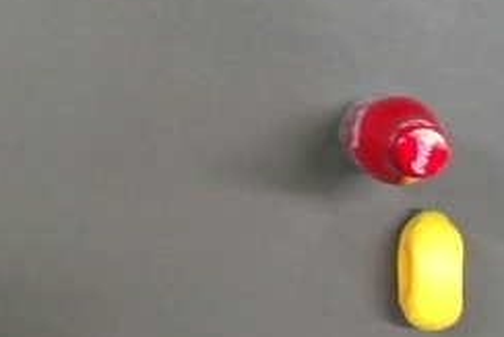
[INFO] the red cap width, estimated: 28 mm
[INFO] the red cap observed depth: 400 mm
